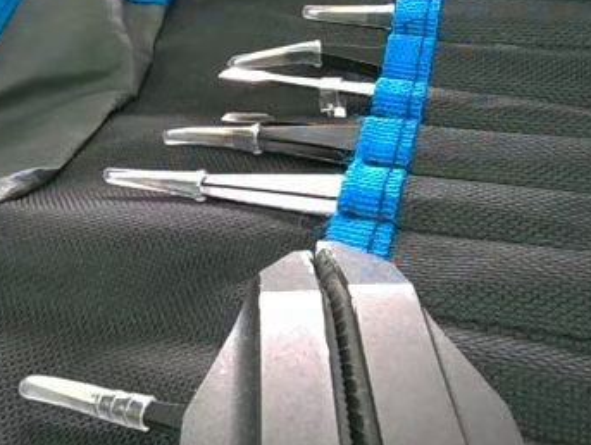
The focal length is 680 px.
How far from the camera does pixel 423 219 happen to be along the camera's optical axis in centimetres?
13.2

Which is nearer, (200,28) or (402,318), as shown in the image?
(402,318)

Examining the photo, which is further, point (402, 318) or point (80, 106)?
point (80, 106)

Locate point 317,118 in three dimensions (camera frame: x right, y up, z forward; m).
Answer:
(0.006, 0.026, 0.168)

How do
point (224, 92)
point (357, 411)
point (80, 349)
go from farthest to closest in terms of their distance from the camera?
point (224, 92) > point (80, 349) > point (357, 411)

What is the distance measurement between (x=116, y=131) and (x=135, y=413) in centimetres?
9.2

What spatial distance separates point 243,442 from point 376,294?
0.082 feet

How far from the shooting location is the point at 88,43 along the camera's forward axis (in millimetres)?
194

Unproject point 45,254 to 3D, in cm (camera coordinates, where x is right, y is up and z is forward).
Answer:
(-5.1, -0.6, 13.3)

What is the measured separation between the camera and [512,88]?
0.534 ft

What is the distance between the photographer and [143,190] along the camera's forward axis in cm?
15.2

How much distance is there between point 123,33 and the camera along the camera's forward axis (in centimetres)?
19.9

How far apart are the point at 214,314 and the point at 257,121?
6.2 centimetres

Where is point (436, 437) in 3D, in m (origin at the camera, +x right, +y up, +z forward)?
(0.013, -0.020, 0.062)

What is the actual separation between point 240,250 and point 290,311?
0.197 feet

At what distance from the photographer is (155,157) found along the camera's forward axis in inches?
6.43

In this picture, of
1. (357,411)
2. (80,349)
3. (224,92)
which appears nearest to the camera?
(357,411)

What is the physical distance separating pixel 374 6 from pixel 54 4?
0.096m

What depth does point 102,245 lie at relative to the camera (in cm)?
13.4

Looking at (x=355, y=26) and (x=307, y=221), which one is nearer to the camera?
(x=307, y=221)

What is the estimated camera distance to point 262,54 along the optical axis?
0.607ft

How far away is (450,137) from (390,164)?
0.66 inches

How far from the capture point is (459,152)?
14.6cm
